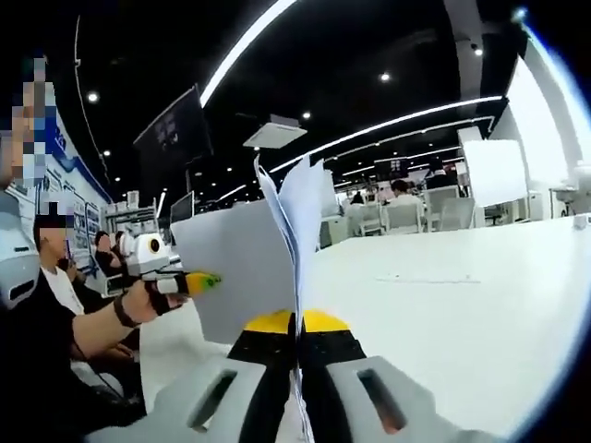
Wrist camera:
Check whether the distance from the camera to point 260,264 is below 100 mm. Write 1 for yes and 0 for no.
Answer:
0
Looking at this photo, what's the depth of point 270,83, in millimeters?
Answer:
2245 mm
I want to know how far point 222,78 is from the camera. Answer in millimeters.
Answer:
1541 mm
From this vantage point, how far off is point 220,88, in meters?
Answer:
2.079 m
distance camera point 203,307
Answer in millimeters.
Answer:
266 mm
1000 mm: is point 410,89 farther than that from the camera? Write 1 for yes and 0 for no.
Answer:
1
